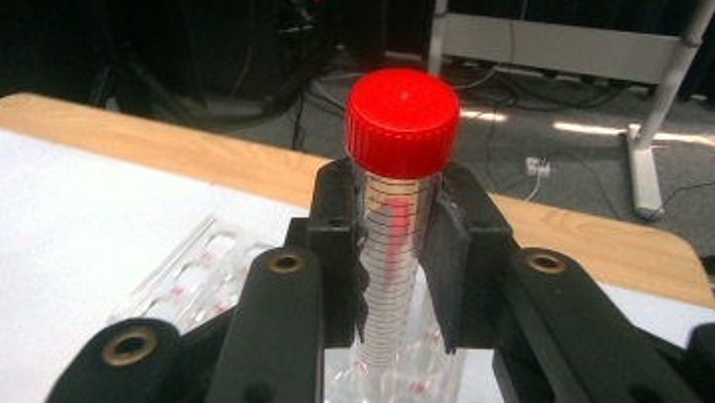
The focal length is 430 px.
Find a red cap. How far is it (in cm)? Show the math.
Pixel: (403, 108)
Edges: (347, 114), (455, 132)
Size in the image = √((455 − 347)² + (132 − 114)²) = 109 px
Real size ≈ 1.7 cm
Distance = focal length × real size ÷ size in the image = 430 × 1.7 ÷ 109 = 6.7 cm
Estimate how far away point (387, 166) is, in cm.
6.8
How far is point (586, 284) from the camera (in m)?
0.064
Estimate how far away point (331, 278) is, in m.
0.077
